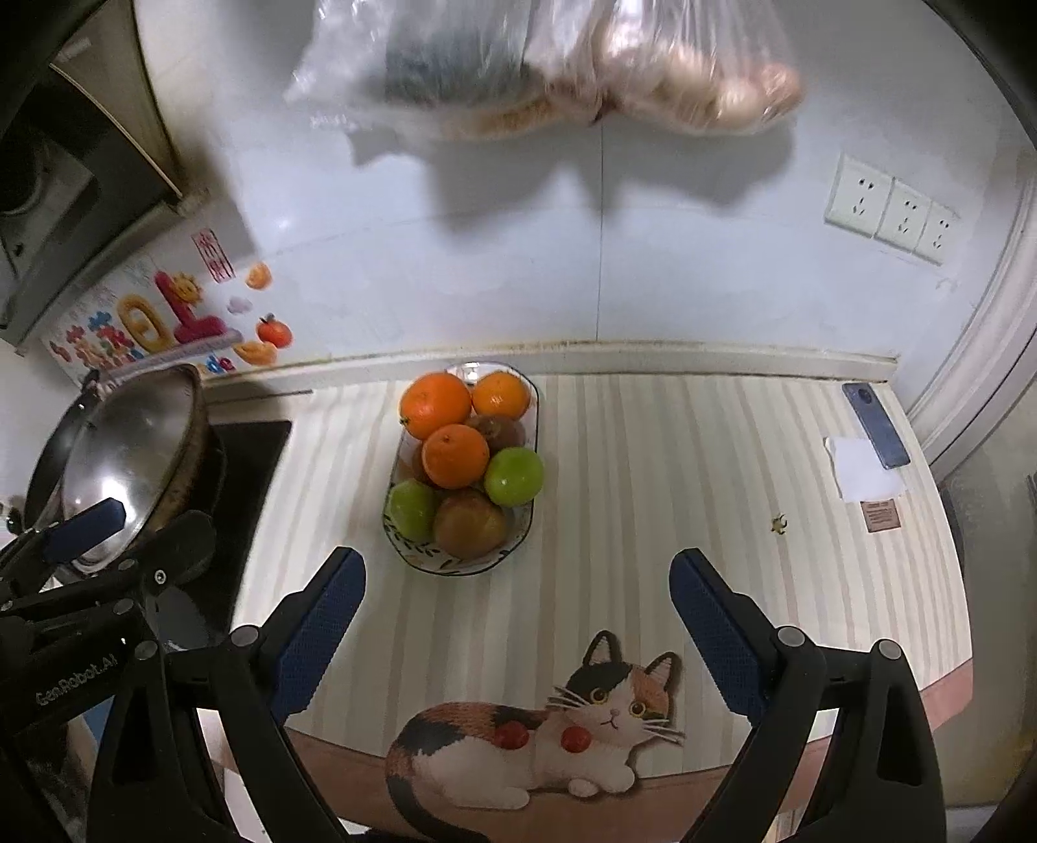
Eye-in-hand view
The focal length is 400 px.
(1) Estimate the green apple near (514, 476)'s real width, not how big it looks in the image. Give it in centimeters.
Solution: 5.6 cm
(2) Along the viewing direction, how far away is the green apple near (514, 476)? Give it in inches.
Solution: 14.5 in
